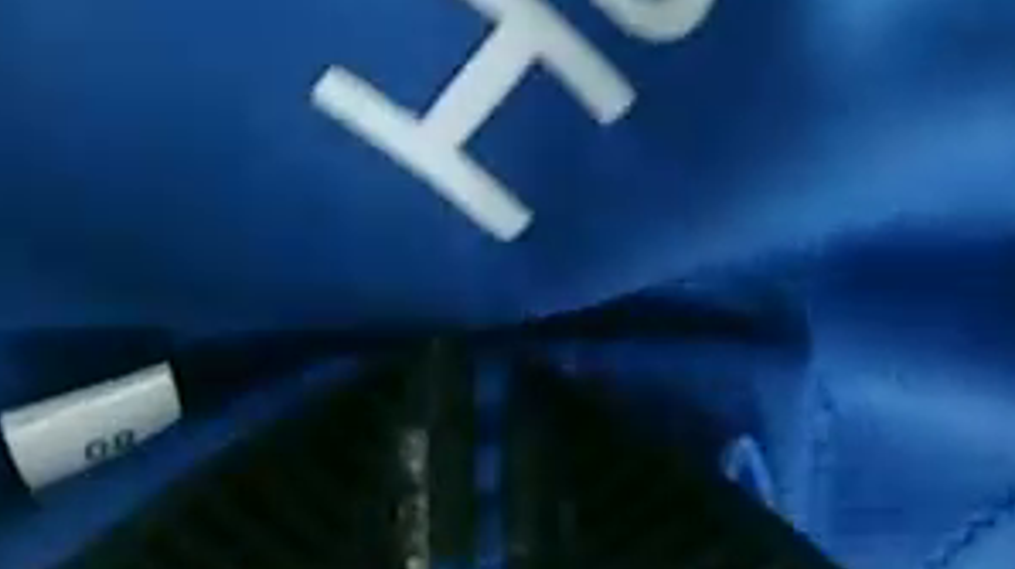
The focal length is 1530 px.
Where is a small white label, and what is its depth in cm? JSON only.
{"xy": [86, 434], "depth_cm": 13.1}
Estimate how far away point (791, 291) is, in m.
0.12
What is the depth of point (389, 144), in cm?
12.1
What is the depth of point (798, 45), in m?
0.11
